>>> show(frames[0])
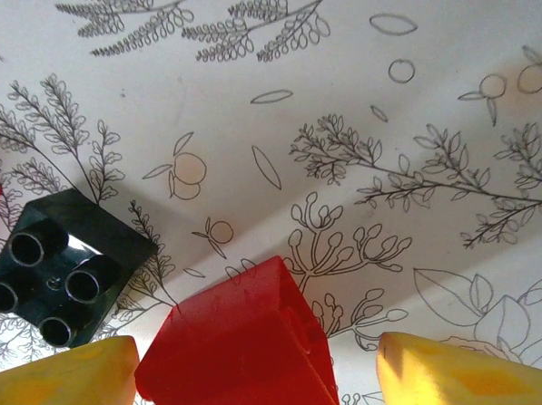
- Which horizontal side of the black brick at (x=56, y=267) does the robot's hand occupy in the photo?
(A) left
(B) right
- B
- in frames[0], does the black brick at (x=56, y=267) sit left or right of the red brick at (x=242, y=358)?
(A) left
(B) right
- A
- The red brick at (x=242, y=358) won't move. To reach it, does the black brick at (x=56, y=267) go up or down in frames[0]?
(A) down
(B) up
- A
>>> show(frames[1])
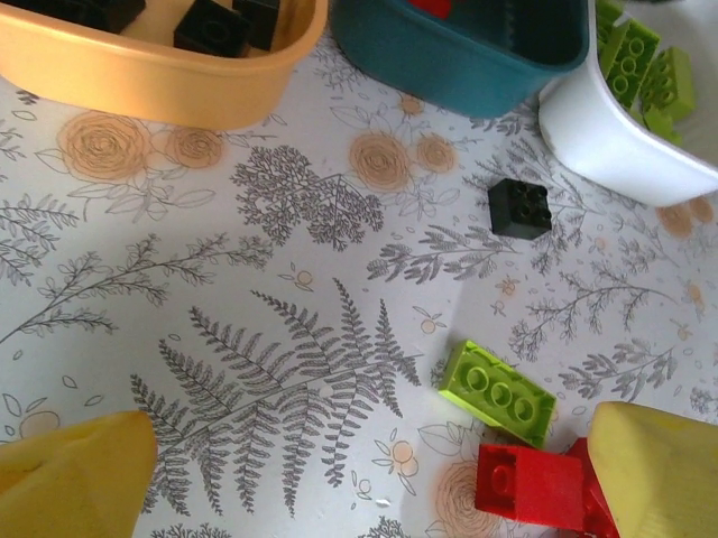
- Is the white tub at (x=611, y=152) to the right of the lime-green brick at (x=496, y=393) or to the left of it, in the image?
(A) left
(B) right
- B
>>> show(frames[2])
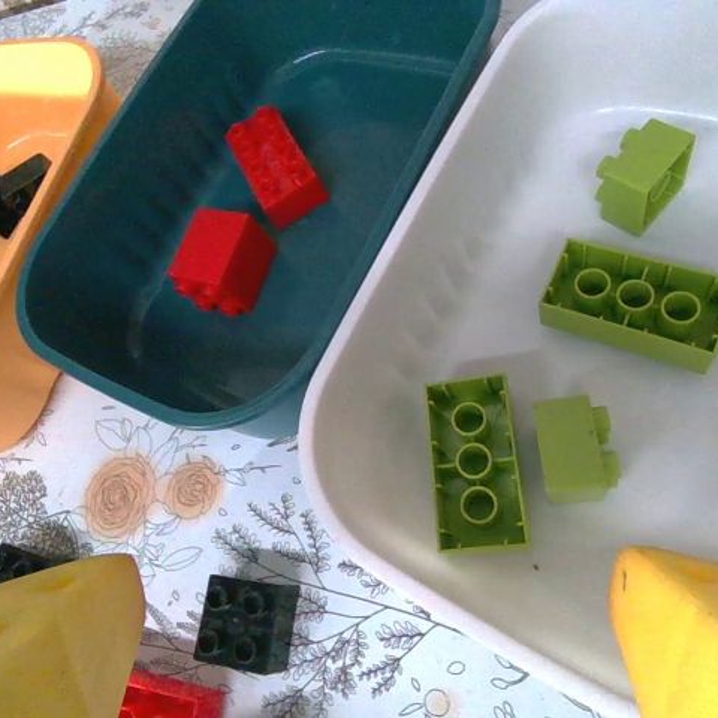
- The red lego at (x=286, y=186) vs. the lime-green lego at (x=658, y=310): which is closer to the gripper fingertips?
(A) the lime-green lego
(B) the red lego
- A
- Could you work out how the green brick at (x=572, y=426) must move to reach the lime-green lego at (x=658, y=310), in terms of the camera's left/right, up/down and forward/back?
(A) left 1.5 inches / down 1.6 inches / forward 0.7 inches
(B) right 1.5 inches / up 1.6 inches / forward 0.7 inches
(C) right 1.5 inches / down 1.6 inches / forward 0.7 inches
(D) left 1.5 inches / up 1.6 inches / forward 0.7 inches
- B
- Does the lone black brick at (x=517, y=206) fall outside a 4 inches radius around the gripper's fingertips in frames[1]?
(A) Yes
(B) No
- A
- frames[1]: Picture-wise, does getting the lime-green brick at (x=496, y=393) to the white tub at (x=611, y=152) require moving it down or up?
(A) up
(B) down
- A
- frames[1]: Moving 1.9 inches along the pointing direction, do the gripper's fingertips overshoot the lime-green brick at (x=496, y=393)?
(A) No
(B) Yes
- A
